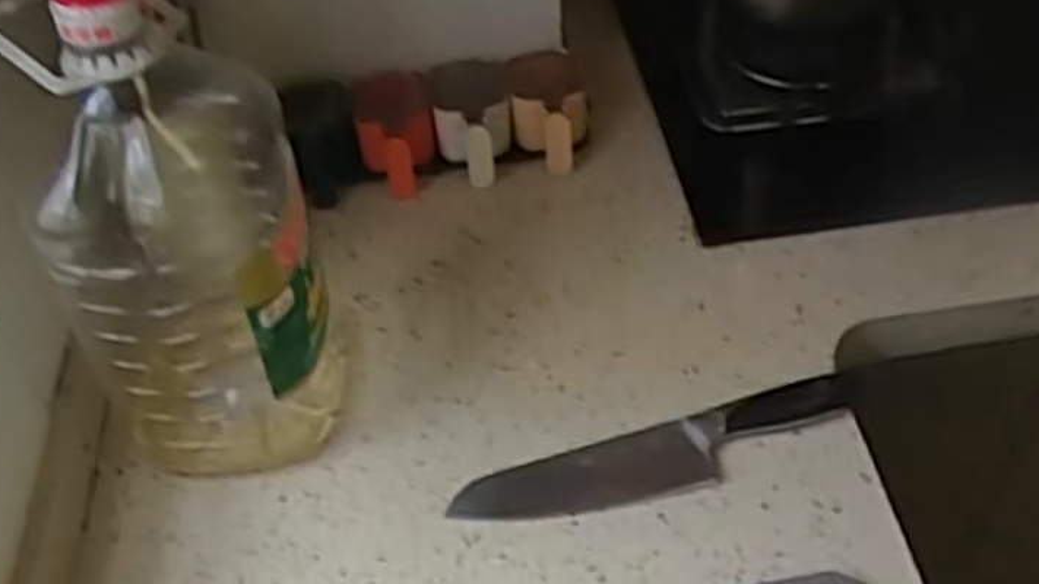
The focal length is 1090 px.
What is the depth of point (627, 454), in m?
0.71
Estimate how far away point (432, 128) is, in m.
0.89
